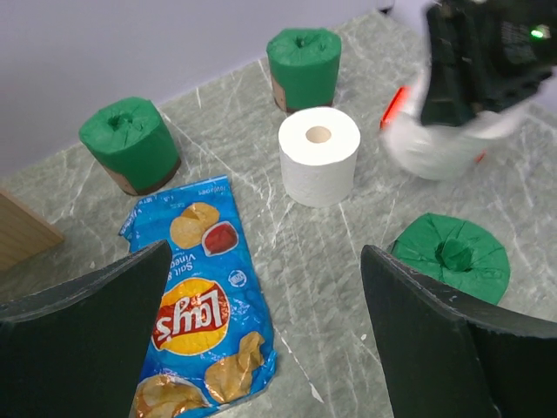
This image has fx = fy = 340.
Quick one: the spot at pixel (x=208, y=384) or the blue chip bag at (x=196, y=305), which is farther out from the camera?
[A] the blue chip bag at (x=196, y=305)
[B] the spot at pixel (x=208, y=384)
[A]
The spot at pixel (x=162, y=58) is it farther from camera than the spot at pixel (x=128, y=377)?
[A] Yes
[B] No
[A]
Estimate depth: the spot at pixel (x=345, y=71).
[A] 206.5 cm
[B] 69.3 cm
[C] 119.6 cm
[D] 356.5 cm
[B]
